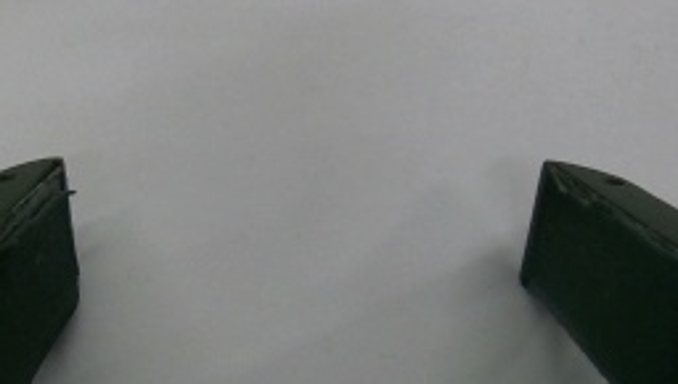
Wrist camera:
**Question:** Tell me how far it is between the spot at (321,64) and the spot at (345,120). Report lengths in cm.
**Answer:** 1.5 centimeters.

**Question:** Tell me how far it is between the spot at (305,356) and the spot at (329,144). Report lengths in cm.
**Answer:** 4.4 centimeters.

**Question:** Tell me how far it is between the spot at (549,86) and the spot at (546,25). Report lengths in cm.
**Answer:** 1.8 centimeters.

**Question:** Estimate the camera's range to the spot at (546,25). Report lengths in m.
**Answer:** 0.143 meters.

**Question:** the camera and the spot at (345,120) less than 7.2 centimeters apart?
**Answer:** No.

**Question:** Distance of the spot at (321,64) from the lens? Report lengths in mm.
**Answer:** 130 millimeters.

